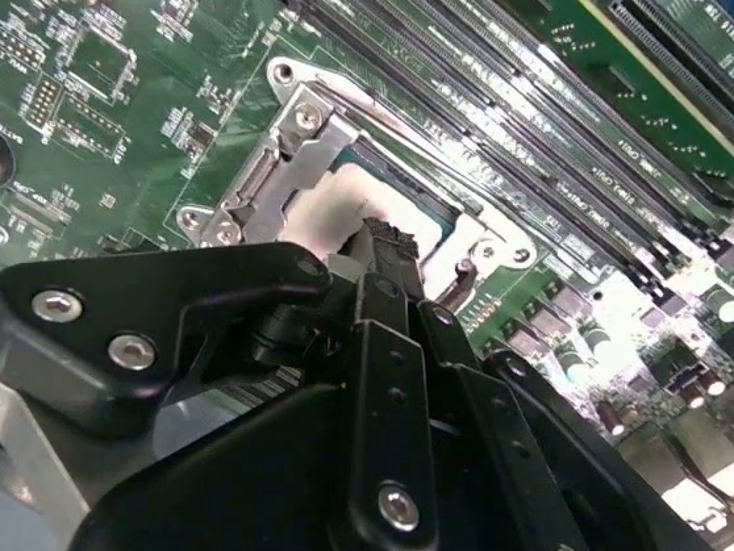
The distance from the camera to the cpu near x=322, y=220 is 16 cm.
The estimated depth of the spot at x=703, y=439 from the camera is 19 cm.
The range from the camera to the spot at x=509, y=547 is 7 cm.
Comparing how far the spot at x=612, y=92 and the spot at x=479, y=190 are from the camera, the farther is the spot at x=479, y=190.
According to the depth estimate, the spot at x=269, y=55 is 15 cm from the camera.
